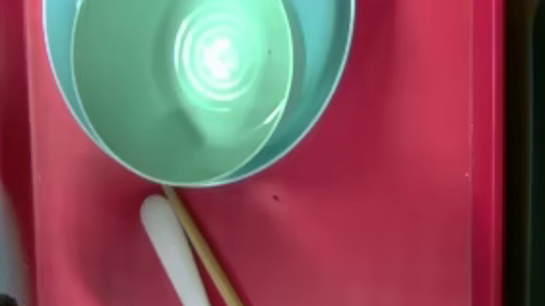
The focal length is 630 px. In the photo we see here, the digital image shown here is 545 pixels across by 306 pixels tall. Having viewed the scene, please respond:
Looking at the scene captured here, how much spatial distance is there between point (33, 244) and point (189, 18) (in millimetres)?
183

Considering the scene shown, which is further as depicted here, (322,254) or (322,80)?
(322,254)

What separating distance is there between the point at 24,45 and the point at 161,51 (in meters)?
0.108

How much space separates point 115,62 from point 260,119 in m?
0.082

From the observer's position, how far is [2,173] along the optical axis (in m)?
0.402

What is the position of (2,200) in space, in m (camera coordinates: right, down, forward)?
(-0.165, 0.028, 0.405)

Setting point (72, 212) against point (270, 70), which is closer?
point (270, 70)

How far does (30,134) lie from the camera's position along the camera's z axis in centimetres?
40.6

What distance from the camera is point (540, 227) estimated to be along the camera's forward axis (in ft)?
0.901

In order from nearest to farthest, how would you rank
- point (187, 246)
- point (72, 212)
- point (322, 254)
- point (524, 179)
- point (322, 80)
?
point (524, 179)
point (322, 80)
point (322, 254)
point (187, 246)
point (72, 212)

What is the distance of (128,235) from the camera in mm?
382

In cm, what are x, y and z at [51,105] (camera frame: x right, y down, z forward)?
(-13.4, -3.0, 39.6)

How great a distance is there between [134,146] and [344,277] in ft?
0.417

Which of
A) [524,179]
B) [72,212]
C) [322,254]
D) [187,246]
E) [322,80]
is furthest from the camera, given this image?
[72,212]

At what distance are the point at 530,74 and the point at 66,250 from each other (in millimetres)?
291

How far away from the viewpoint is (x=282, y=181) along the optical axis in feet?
1.094

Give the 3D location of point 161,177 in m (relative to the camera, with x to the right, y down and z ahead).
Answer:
(-0.054, 0.011, 0.322)

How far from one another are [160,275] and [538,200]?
0.703 ft

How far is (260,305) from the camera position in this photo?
1.143 feet

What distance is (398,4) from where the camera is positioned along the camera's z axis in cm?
29.3

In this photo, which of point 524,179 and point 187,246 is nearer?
point 524,179

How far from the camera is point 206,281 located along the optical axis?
36.2cm

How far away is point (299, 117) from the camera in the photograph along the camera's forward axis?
30.5cm
